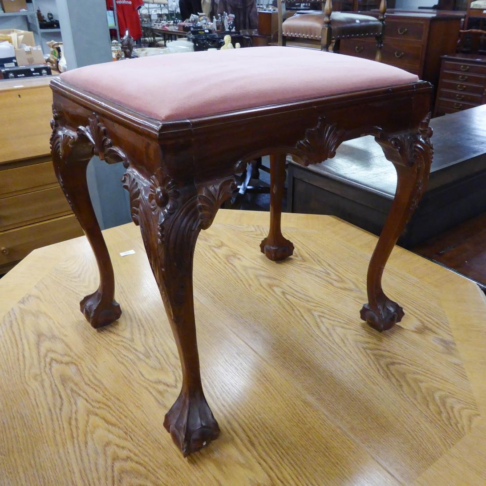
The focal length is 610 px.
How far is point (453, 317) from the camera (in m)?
1.278
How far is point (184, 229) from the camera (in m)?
0.829
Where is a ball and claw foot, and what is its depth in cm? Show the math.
Pixel: (191, 423)
Opposite edges: (186, 394), (196, 451)
Span in pixels = √((196 − 186)² + (451 − 394)²) = 58 px
Actual span ≈ 8.8 cm
Distance from the camera = focal length × actual span / span in pixels = 610 × 8.8 / 58 = 92.6 cm
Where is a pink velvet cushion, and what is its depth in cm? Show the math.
Pixel: (228, 81)
Opposite edges: (66, 81), (415, 75)
Span in pixels = √((415 − 66)² + (81 − 75)²) = 349 px
Actual span ≈ 52.8 cm
Distance from the camera = focal length × actual span / span in pixels = 610 × 52.8 / 349 = 92.3 cm
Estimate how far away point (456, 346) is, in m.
1.198
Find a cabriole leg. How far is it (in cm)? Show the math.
Pixel: (174, 280)
Opposite edges: (162, 170), (194, 451)
Span in pixels = √((194 − 162)² + (451 − 170)²) = 283 px
Actual span ≈ 39.3 cm
Distance from the camera = focal length × actual span / span in pixels = 610 × 39.3 / 283 = 84.7 cm
